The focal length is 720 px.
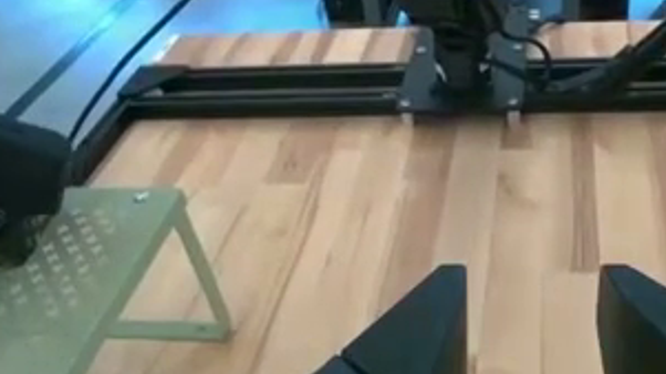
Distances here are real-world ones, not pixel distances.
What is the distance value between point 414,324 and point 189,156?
2.286 ft

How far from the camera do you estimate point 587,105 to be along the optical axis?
68.3cm

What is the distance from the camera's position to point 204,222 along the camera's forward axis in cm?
67.3

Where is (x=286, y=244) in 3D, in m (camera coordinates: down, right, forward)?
(0.049, -0.036, 0.628)

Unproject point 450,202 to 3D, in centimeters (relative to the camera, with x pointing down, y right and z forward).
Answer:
(1.4, 10.4, 62.4)

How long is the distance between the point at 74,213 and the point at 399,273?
0.23 metres

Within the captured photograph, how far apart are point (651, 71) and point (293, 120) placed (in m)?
0.38

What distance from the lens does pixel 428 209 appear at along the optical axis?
62.5 cm

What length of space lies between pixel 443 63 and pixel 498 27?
0.229ft

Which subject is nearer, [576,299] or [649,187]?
[576,299]

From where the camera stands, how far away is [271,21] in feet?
9.62

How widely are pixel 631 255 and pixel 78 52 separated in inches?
111.04

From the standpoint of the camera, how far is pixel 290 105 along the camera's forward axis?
779 mm

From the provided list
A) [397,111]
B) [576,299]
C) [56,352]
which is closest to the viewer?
[56,352]

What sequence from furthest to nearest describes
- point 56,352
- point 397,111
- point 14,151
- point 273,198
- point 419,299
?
point 397,111 → point 273,198 → point 56,352 → point 14,151 → point 419,299

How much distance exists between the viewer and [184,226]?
0.49m

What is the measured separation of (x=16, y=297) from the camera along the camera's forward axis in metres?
0.43

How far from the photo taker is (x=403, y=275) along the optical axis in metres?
0.57

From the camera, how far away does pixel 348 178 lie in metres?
0.68

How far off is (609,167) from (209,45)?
52.9cm

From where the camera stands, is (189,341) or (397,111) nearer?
(189,341)

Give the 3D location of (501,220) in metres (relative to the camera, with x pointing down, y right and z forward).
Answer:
(0.028, 0.143, 0.592)

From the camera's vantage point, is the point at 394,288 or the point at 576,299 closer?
the point at 576,299
